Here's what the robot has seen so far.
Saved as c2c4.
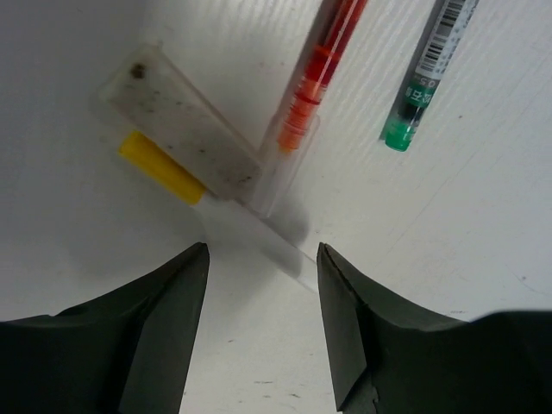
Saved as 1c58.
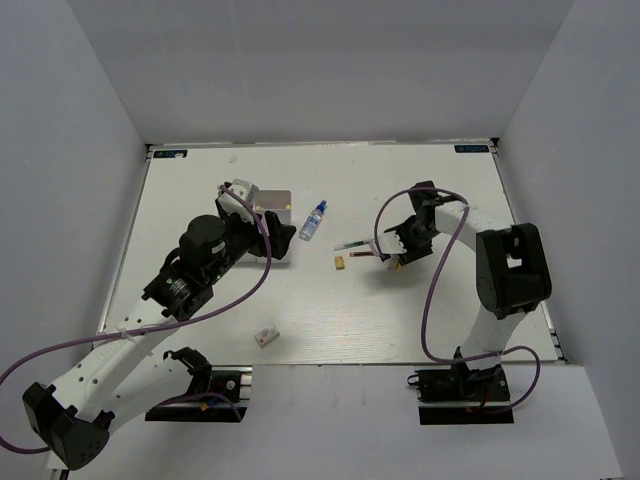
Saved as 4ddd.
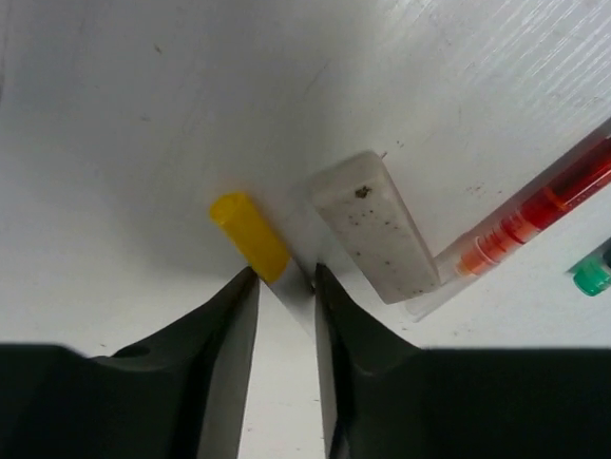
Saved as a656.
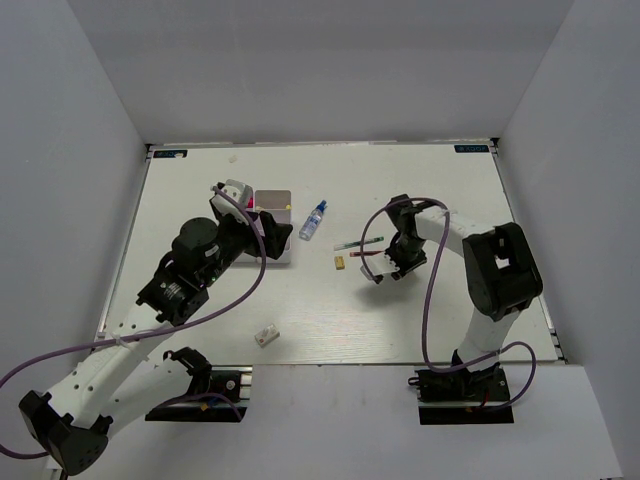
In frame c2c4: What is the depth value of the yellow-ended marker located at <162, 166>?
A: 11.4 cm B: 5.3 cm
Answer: A
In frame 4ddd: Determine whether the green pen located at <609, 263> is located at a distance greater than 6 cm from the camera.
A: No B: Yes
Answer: B
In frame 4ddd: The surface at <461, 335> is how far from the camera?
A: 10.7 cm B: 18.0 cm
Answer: B
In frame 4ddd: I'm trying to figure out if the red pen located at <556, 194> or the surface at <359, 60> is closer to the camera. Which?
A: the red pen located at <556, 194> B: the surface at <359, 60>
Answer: B
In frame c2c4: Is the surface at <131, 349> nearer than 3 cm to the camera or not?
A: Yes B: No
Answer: B
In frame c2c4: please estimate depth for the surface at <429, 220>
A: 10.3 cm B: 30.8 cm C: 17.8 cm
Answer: C
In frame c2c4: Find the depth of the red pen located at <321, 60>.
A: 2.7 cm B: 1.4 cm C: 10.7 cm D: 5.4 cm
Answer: C
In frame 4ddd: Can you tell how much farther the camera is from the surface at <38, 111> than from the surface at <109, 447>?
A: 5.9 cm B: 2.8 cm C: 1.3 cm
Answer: A
